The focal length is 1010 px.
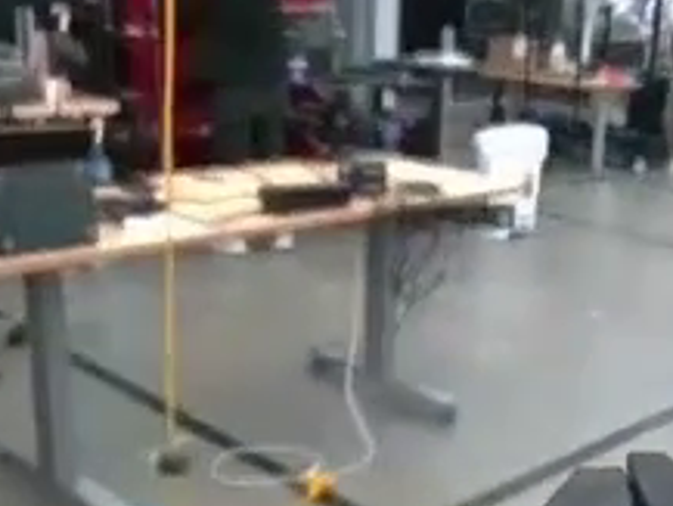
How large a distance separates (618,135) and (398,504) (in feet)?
11.928

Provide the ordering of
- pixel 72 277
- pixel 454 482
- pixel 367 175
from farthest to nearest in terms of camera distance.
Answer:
pixel 72 277, pixel 367 175, pixel 454 482

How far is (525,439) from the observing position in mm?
3165

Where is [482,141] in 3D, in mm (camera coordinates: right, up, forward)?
(789, 590, 5312)

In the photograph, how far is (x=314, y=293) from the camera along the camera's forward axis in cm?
461.8

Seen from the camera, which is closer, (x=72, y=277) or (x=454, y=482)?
(x=454, y=482)

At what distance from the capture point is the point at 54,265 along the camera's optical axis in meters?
2.388

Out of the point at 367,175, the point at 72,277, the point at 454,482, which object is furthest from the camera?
the point at 72,277

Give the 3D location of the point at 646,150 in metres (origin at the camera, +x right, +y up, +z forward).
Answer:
(1.815, 0.602, 5.669)

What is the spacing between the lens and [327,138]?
155.31 inches

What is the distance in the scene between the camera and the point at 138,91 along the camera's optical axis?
4.456 m

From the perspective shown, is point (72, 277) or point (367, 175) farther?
point (72, 277)

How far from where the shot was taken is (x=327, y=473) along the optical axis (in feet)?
9.796

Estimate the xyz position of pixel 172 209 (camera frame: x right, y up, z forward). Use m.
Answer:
(-0.420, 0.110, 2.808)

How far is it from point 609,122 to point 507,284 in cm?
162.4

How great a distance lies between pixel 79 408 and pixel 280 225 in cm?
113.2

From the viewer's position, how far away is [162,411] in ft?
11.191

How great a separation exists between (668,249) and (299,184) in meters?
2.905

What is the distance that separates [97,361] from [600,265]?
2.534m

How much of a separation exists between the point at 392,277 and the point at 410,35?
8.798 feet

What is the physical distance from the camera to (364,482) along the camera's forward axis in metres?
2.919

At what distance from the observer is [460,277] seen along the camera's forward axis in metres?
4.886
